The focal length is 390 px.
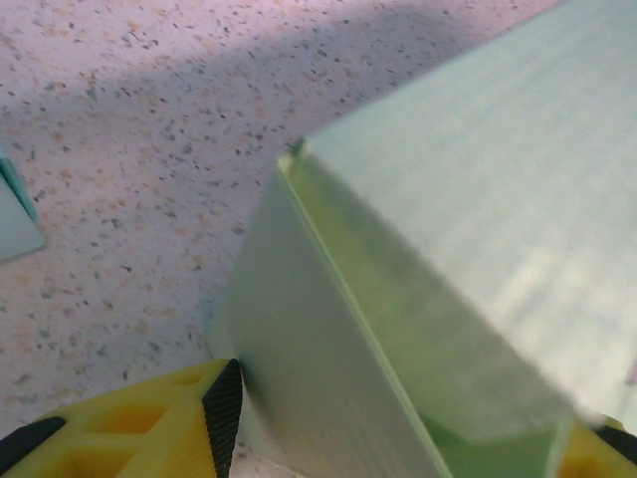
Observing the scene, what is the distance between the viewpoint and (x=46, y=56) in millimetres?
129

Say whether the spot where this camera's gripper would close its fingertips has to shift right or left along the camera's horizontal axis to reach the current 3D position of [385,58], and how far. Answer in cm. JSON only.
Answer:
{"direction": "right", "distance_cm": 3.3}

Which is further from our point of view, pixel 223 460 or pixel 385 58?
pixel 385 58

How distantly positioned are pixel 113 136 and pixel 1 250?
0.049m

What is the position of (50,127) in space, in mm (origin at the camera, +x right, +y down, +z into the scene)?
(-87, -36, 124)

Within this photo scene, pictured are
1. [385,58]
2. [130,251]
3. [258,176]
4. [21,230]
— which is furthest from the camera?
[385,58]

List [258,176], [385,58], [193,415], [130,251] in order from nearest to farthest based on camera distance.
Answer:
[193,415]
[130,251]
[258,176]
[385,58]

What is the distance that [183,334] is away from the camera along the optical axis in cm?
12.4

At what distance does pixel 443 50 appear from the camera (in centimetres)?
22.0

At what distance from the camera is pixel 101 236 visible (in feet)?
0.399

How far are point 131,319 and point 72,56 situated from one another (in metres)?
0.094

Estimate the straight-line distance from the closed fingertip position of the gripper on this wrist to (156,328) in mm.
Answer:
59

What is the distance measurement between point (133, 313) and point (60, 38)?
9.9 cm

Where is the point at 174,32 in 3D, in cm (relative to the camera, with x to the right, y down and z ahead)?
(-5.7, -8.2, 15.2)

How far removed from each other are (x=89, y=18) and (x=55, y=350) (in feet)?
0.380

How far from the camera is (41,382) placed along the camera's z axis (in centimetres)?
10.6

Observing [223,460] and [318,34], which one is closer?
[223,460]

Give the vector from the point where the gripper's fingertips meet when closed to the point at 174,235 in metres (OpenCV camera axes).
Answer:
(-0.050, -0.035, 0.038)

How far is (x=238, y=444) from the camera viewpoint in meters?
0.122

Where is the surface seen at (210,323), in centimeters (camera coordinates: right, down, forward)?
(-3.4, 2.7, 12.3)

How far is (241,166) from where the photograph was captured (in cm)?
14.8

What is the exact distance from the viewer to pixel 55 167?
121 millimetres

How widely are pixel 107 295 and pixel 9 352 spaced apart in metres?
0.027

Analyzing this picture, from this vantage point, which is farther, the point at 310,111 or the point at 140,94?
the point at 310,111

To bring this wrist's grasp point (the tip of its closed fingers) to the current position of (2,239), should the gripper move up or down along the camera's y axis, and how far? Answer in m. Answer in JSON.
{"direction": "up", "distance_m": 0.034}

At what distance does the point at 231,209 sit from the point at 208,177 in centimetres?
1.4

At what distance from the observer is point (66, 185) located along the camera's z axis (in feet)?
0.398
